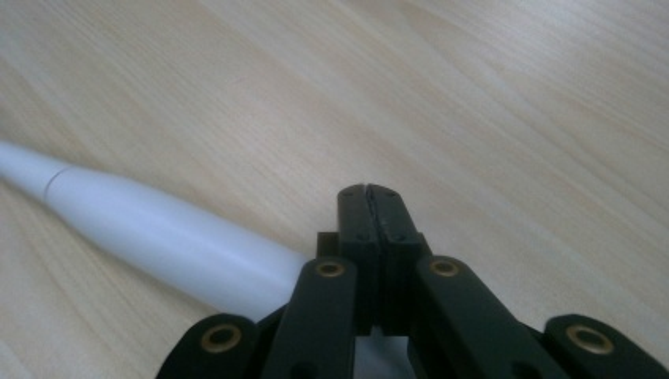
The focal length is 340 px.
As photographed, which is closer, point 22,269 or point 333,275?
point 333,275

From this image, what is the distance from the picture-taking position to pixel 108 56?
0.507 feet

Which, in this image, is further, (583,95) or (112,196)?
(583,95)

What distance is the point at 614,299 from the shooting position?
0.12 m

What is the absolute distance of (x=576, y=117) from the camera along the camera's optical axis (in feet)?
0.47

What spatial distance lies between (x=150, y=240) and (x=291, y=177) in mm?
53

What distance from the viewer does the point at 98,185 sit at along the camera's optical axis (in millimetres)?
121

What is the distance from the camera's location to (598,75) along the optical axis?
150 millimetres

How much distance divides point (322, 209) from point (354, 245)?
2.08 inches

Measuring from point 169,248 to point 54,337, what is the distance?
0.160ft

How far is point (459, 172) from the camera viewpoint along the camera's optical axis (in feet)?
0.44

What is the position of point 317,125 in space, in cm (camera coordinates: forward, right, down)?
(14.1, -0.7, -2.6)

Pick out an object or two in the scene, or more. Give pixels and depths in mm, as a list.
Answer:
- toothbrush handle (158, 237): 112 mm

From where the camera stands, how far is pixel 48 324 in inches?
4.47

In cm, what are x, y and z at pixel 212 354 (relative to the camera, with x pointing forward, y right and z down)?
(5.2, -1.8, 2.5)

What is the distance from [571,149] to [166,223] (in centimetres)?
15.6

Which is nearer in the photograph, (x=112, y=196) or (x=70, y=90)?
(x=112, y=196)

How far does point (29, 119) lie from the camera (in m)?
0.14
